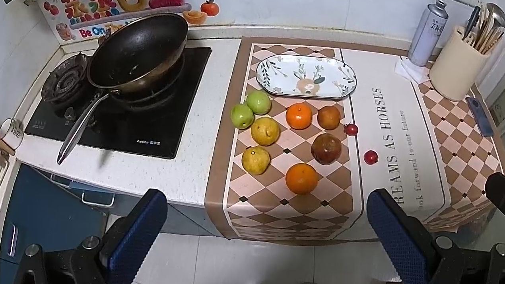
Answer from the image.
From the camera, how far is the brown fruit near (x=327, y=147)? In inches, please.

19.4

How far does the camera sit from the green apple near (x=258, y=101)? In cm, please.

57.8

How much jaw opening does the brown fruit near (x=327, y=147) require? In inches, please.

2.5

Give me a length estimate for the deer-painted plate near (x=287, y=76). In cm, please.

27.9

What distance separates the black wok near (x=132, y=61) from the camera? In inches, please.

26.0

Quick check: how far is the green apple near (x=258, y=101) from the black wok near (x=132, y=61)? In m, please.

0.424

